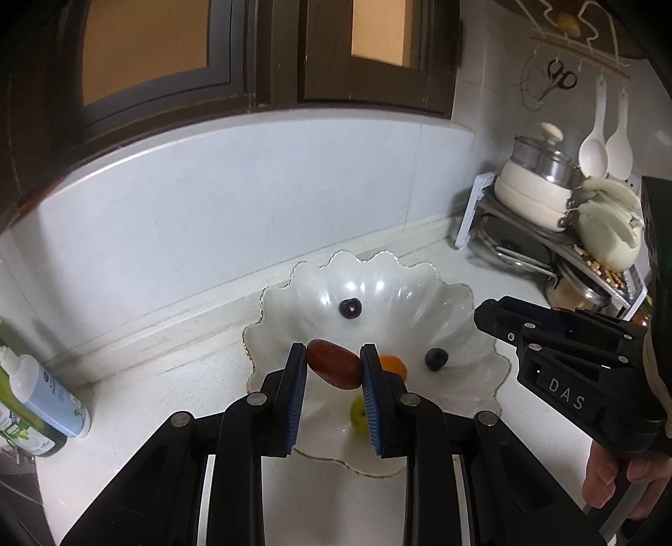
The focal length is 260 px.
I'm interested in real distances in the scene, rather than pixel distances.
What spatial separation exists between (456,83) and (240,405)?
0.623 metres

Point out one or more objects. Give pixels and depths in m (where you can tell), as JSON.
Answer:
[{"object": "scalloped white glass bowl", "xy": [471, 336]}, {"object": "white table", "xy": [168, 378], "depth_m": 0.265}, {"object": "oblong dark red fruit", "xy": [335, 364], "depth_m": 0.113}]

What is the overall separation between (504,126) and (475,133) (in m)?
0.150

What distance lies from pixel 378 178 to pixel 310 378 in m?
0.286

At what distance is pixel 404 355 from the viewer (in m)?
0.305

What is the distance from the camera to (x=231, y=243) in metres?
0.284

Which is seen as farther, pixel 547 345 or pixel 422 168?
pixel 422 168

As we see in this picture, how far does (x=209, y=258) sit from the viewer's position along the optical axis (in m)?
0.278

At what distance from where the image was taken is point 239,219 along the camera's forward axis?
0.894ft

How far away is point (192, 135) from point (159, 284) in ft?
0.559

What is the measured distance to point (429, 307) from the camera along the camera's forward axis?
0.332 meters

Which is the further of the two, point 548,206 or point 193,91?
point 548,206

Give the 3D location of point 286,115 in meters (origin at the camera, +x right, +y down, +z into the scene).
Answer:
(-0.053, -0.193, 0.246)

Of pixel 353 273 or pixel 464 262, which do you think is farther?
pixel 464 262

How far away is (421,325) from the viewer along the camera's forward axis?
1.081 ft

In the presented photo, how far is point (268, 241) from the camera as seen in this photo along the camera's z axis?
0.313m

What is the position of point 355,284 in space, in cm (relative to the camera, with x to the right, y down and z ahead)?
(3.1, -0.1, 35.2)

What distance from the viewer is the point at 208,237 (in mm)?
261
